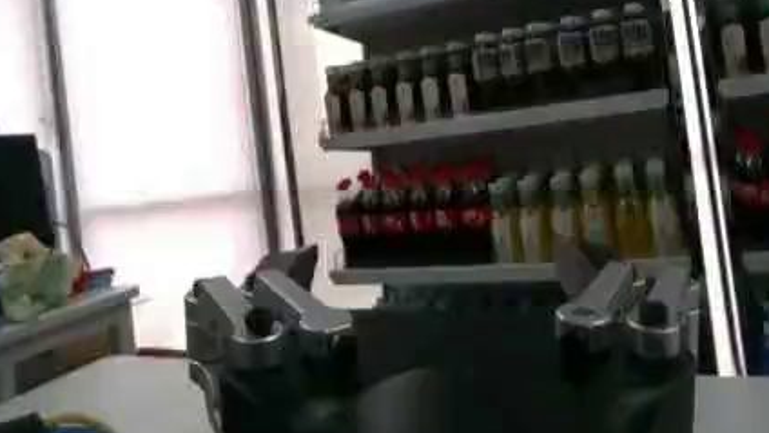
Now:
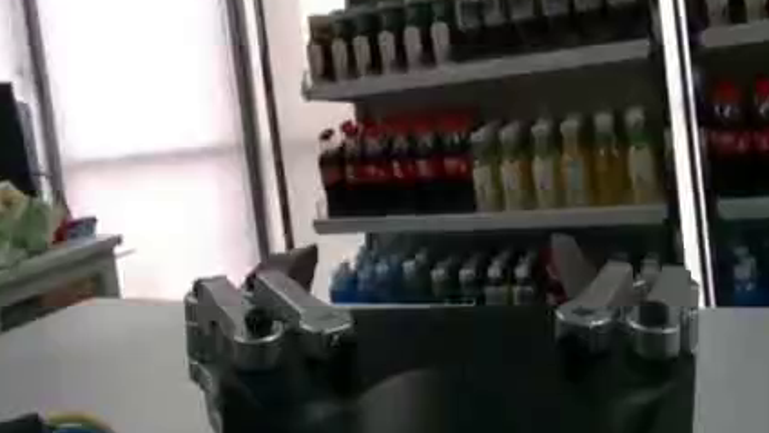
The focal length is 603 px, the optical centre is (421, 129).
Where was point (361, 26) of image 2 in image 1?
[379, 76]
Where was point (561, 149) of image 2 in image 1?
[580, 201]
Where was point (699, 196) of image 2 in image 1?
[723, 249]
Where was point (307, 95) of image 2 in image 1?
[324, 144]
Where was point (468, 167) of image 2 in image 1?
[487, 218]
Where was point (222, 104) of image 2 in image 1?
[239, 151]
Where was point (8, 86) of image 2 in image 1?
[31, 137]
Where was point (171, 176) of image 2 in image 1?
[187, 224]
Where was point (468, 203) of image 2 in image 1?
[487, 255]
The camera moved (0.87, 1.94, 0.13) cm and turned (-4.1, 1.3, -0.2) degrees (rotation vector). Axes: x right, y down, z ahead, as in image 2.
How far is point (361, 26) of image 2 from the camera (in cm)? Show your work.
Same point in image 1: (379, 76)
Lens distortion: small
Corrected for the turn = (379, 76) rotated by (4.1, -1.3, 0.2) degrees = (365, 32)
Parallax in y = 32 - 26 = 6 px, too small to triangulate
Depth ≈ 160.0 cm
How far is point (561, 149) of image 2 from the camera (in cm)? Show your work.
Same point in image 1: (580, 201)
Lens distortion: small
Corrected for the turn = (580, 201) rotated by (4.1, -1.3, 0.2) degrees = (564, 158)
Parallax in y = 158 - 149 = 9 px, too small to triangulate
Depth ≈ 141.5 cm
